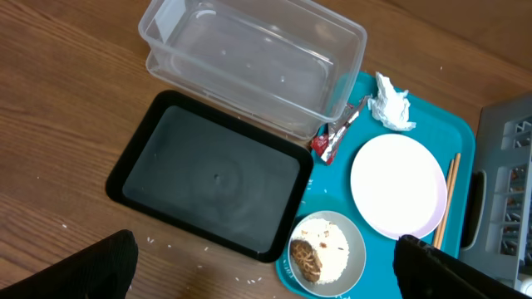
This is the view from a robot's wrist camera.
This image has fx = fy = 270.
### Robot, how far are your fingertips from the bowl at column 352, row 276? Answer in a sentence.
Measured from the fingertips, the bowl at column 352, row 276 is 377 millimetres away.

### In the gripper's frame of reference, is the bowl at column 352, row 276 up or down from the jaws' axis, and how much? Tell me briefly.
Shift 282 millimetres down.

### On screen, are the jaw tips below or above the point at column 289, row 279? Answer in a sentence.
In the photo, the jaw tips are above the point at column 289, row 279.

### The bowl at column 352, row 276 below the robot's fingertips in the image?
Yes.

